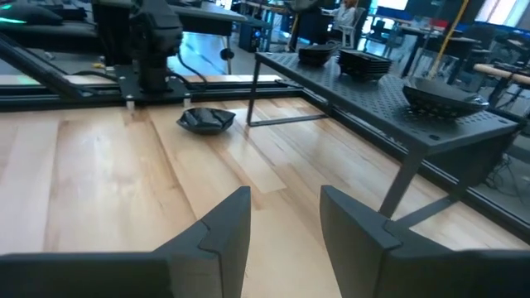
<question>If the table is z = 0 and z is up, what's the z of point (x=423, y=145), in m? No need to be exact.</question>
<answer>0.13 m</answer>
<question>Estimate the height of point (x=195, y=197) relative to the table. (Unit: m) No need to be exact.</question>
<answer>0.00 m</answer>
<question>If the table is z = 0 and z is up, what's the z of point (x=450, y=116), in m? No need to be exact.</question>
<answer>0.14 m</answer>
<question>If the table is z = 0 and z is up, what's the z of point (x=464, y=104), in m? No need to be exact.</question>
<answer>0.16 m</answer>
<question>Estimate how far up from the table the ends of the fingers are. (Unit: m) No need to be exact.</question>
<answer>0.16 m</answer>
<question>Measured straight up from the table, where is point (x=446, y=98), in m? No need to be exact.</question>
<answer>0.16 m</answer>
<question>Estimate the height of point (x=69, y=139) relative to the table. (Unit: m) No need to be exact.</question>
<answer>0.00 m</answer>
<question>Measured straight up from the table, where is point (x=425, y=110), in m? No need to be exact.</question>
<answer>0.14 m</answer>
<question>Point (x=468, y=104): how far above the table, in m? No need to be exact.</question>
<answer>0.16 m</answer>
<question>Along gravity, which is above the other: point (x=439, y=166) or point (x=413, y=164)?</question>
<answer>point (x=413, y=164)</answer>
